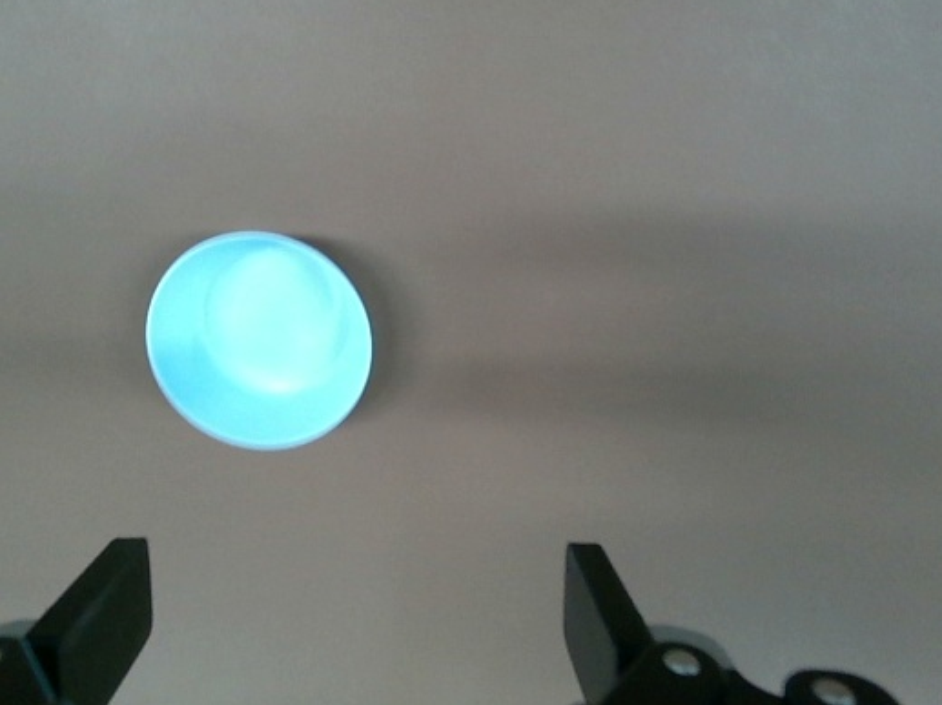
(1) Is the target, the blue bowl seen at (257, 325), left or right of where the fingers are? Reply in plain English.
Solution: Looks like left.
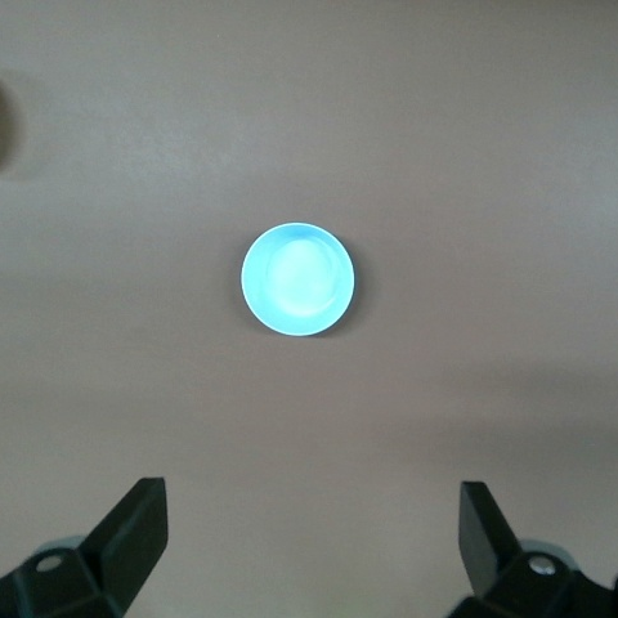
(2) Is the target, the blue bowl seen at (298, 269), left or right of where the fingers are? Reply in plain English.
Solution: Looks like left.
